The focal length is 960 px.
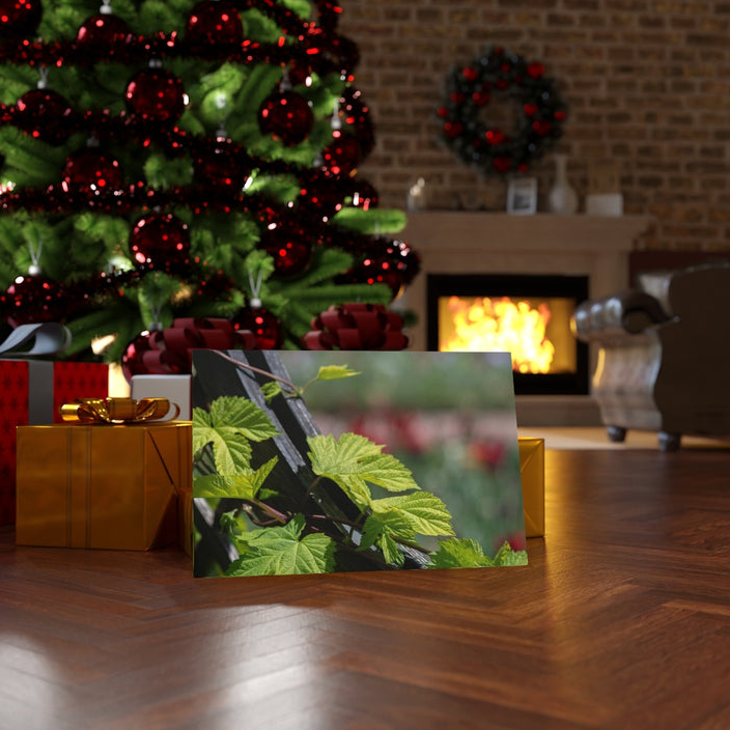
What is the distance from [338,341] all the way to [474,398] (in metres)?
1.17

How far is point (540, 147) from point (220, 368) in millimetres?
5139

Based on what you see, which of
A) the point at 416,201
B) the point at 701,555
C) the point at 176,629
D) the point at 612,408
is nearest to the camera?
the point at 176,629

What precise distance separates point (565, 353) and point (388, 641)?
5163 mm

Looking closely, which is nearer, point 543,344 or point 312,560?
point 312,560

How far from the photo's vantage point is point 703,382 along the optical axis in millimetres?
3913

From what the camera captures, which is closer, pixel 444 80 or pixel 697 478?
pixel 697 478

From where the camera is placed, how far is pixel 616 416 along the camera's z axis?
4.30 meters

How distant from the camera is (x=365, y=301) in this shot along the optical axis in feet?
9.20

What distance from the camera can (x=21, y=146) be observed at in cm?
245

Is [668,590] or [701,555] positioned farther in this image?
[701,555]

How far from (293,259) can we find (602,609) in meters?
1.69

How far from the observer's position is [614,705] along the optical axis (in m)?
0.77

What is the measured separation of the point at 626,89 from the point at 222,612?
5944mm

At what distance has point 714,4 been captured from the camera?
6367 millimetres

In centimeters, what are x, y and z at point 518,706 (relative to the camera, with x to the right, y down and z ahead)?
(12, 27, 77)

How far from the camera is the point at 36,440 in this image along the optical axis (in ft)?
5.00

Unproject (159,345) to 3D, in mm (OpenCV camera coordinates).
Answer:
(-492, -46, 2289)

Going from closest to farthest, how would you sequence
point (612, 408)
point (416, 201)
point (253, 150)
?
1. point (253, 150)
2. point (612, 408)
3. point (416, 201)

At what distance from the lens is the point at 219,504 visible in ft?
4.17

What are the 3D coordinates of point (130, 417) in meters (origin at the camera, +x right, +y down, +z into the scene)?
(-0.38, 0.09, 1.56)

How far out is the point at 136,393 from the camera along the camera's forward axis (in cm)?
215

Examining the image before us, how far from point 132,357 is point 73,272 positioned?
1.26 ft
